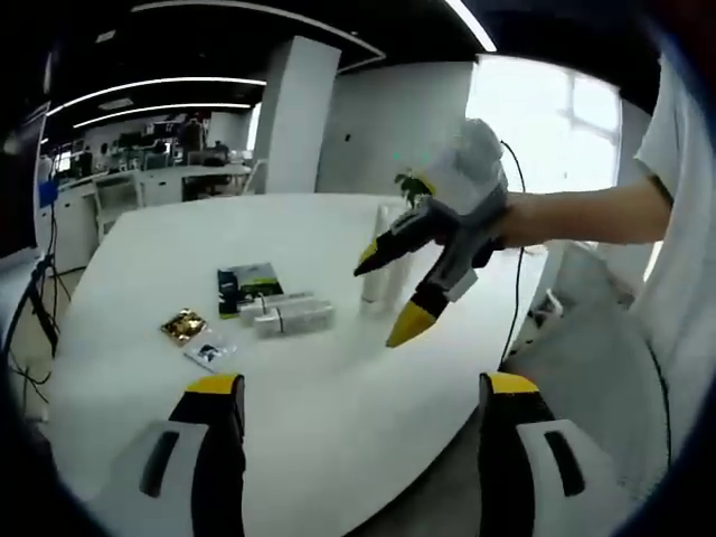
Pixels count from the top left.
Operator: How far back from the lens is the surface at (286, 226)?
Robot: 28.3 inches
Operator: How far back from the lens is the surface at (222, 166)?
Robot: 92.9 inches
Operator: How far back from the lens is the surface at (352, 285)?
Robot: 18.5 inches
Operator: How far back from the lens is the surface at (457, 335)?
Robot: 14.9 inches
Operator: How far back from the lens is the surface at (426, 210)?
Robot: 9.2 inches
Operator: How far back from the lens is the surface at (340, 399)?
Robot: 9.4 inches
